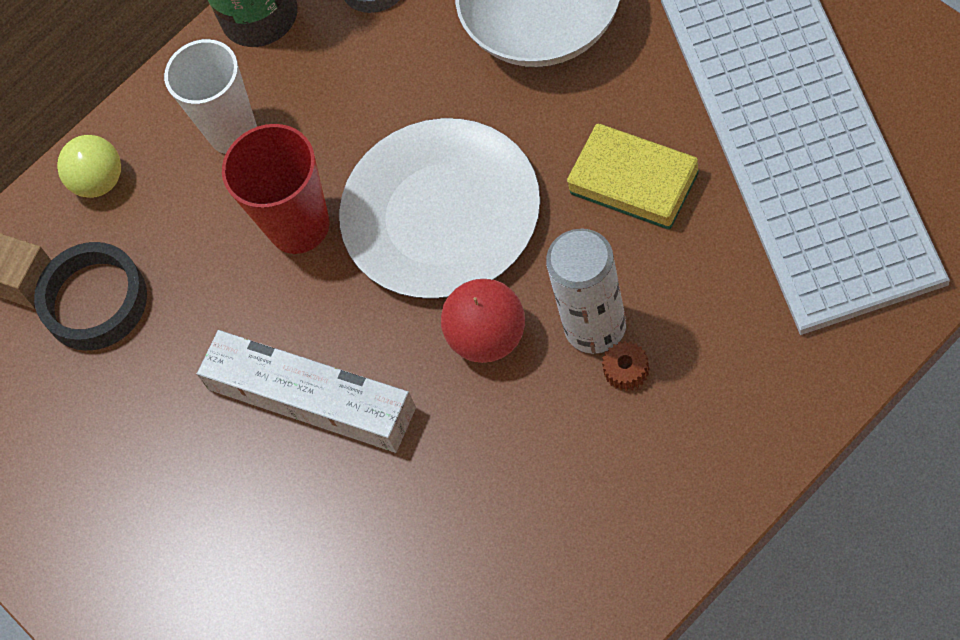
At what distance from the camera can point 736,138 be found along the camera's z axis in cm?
165.6

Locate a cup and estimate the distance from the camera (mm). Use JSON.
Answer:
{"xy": [274, 177], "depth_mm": 1680}

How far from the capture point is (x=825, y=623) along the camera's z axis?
2.31 m

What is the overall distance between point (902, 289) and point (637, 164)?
0.25 meters

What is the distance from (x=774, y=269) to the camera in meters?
1.61

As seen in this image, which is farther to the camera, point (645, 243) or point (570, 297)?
point (645, 243)

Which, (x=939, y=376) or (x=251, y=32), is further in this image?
(x=939, y=376)

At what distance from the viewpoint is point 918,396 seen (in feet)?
7.93

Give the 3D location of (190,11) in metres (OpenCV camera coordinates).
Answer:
(-0.359, -0.383, 2.363)

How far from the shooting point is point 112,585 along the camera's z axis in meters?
1.59

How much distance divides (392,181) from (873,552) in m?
0.94

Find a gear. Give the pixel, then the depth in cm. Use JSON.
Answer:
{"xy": [621, 358], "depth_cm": 159.0}

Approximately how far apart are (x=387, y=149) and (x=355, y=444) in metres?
0.28

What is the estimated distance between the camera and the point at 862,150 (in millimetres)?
1633

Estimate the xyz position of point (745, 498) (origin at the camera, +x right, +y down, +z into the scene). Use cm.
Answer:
(21.4, 14.4, 153.5)

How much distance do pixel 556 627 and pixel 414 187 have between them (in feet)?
1.39

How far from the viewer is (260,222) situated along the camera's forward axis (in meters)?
1.63

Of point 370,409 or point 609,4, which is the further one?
point 609,4

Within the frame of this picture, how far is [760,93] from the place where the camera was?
65.89 inches
